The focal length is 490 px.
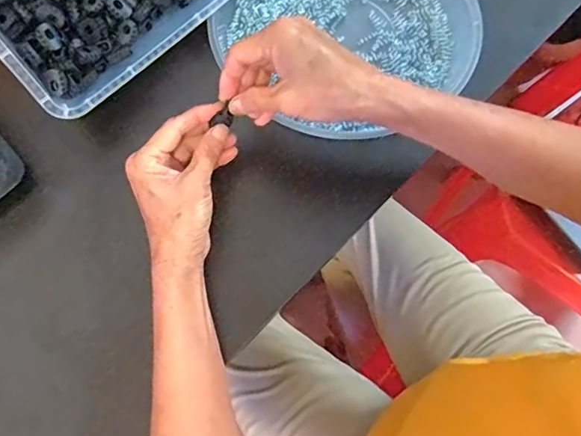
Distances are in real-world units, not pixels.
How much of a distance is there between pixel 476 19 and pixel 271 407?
433 mm

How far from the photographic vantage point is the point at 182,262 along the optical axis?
0.347 meters

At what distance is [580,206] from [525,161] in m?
0.052

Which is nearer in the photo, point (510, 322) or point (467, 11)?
point (467, 11)

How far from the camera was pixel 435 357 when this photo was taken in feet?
1.835

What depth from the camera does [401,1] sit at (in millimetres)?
464

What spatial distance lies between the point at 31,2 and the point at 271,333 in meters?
0.422

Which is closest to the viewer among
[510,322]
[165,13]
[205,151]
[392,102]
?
[392,102]

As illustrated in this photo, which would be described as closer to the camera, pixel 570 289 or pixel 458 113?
pixel 458 113

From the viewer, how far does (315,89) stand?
1.042ft

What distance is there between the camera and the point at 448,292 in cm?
58.2

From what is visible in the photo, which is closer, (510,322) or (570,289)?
(510,322)

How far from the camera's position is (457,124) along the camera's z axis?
328 mm

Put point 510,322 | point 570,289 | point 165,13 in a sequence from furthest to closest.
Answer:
point 570,289 → point 510,322 → point 165,13

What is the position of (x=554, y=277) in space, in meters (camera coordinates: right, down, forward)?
(0.362, 0.078, 0.707)

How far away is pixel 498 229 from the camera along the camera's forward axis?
28.33 inches

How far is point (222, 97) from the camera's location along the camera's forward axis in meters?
0.362

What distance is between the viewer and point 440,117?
325mm

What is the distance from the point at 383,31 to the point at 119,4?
0.241 metres

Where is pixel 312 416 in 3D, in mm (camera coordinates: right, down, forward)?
(22, 206, 542)

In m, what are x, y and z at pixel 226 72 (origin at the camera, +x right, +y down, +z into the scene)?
(-0.046, -0.106, 0.347)

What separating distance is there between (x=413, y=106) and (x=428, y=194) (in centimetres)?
45.0

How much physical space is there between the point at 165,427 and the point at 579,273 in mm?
588
